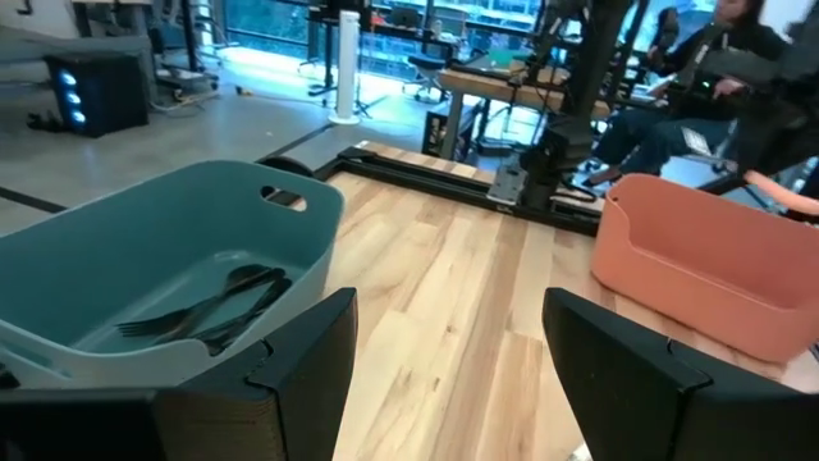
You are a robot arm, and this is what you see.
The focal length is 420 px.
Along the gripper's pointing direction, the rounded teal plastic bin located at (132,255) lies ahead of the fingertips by 266mm.
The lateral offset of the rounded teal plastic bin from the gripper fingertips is 281mm left.
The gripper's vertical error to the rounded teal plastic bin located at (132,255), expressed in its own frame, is 98mm down.
